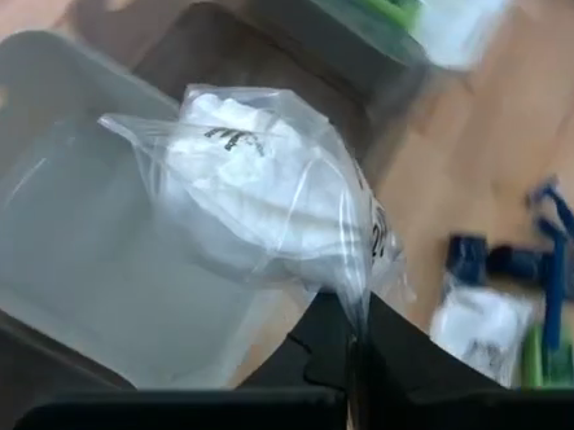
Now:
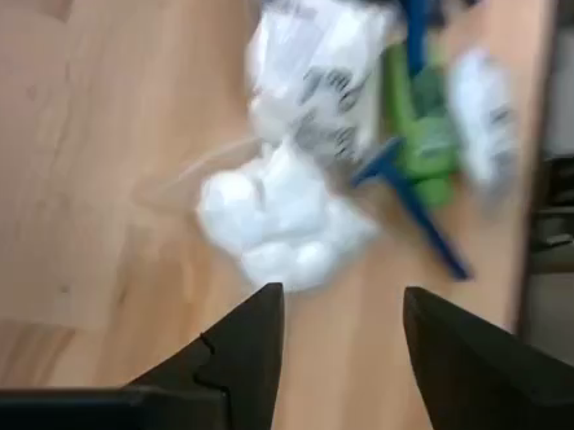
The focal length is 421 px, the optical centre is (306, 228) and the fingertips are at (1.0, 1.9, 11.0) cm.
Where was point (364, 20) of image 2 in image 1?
[515, 309]
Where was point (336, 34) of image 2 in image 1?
[493, 318]
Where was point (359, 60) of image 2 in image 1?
[507, 336]
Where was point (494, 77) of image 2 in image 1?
out of view
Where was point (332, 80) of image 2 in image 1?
[486, 347]
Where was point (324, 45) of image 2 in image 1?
[484, 326]
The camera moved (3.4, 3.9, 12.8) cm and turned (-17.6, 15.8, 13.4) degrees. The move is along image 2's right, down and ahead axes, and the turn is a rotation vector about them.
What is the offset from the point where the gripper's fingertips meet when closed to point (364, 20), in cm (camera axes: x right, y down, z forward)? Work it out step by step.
In image 1: (515, 309)
Lens distortion: small
Without the rotation = (515, 309) rotated by (17.6, -15.8, -13.4) degrees = (383, 144)
Shift in y = 144 - 20 = 124 px
Pixels from centre = 144 - 228 = -84 px
Depth = (focal length × move down - pixels from centre × move ahead) / shift = (421 × 3.9 - (-84) × 12.8) / 124 = (1641.9 - (-1075.2)) / 124 = 2717.1 / 124 = 21.9 cm
Right of the camera ≈ 3.0 cm
Down from the camera ≈ -11.0 cm
Offset = (right, down, depth) - fingertips = (3.0, -11.0, 21.9) - (1.0, 1.9, 11.0) = (2.0, -12.9, 10.9) cm
Between the fingers? no
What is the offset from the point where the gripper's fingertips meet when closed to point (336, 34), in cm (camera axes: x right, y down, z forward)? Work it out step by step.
In image 1: (493, 318)
Lens distortion: small
Without the rotation = (493, 318) rotated by (17.6, -15.8, -13.4) degrees = (366, 157)
Shift in y = 157 - 34 = 123 px
Pixels from centre = 157 - 228 = -71 px
Depth = (focal length × move down - pixels from centre × move ahead) / shift = (421 × 3.9 - (-71) × 12.8) / 123 = (1641.9 - (-908.8)) / 123 = 2550.7 / 123 = 20.7 cm
Right of the camera = (x - centre x) × depth / focal length = (336 - 306) × 20.7 / 421 = 1.5 cm
Down from the camera = (y - centre y) × depth / focal length = (34 - 228) × 20.7 / 421 = -9.5 cm
Offset = (right, down, depth) - fingertips = (1.5, -9.5, 20.7) - (1.0, 1.9, 11.0) = (0.5, -11.4, 9.7) cm
Between the fingers? no
